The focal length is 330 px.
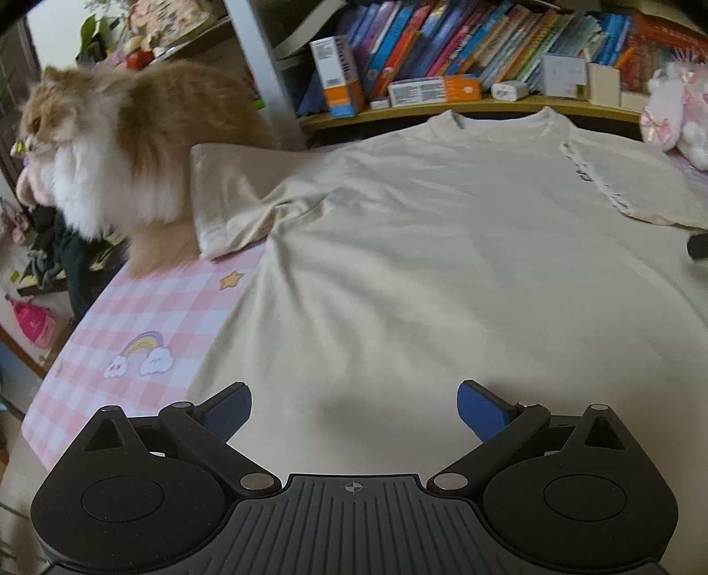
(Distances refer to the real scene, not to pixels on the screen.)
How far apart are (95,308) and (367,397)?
395mm

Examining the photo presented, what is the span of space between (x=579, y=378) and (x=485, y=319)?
2.63 inches

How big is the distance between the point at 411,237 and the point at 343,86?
34.2 cm

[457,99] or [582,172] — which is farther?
[457,99]

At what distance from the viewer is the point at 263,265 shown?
0.279 m

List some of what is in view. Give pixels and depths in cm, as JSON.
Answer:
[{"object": "fluffy orange-and-white cat", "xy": [110, 146], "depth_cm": 25.2}, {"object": "cream T-shirt", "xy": [442, 247], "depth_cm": 24.1}, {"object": "pink checked sheet", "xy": [146, 309], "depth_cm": 29.8}]

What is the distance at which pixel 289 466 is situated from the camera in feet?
0.502

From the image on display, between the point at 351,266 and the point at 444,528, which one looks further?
the point at 351,266

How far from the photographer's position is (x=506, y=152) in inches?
13.31

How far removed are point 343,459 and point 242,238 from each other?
0.793 feet

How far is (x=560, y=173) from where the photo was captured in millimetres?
285

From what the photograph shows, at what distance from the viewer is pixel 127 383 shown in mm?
229

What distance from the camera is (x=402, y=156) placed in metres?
0.382

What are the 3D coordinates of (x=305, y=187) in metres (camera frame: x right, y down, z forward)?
(-0.058, -0.137, 0.372)

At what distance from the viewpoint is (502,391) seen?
15.2 centimetres

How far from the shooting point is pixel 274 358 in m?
0.207

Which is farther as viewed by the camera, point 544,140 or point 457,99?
point 457,99

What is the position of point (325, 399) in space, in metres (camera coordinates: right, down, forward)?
(-0.016, 0.053, 0.177)
